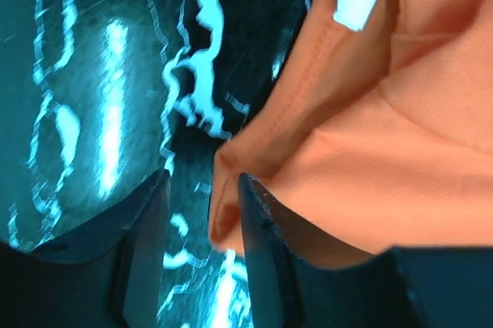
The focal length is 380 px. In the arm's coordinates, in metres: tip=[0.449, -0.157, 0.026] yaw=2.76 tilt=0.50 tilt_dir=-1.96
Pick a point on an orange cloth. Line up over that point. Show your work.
Orange cloth: pixel (381, 137)
Spot straight below the gripper: (204, 169)
Offset right in the picture ≈ 0.064 m
Offset up in the picture ≈ 0.023 m
Picture right, in the arm's axes = (cos(yaw), sin(yaw)) = (cos(2.76), sin(2.76)) = (-0.928, 0.372)
Picture up, in the arm's axes = (-sin(yaw), cos(yaw)) = (-0.372, -0.928)
Move = offset right × picture right + offset up × picture up = 0.064 × (-0.928, 0.372) + 0.023 × (-0.372, -0.928) = (-0.068, 0.002) m
New position = tip + move = (0.449, -0.157) + (-0.068, 0.002) = (0.381, -0.155) m
Distance to move = √((-0.068)² + 0.002²) = 0.068 m
Already lined up (within 0.02 m)? 0.068 ≥ 0.02, so no
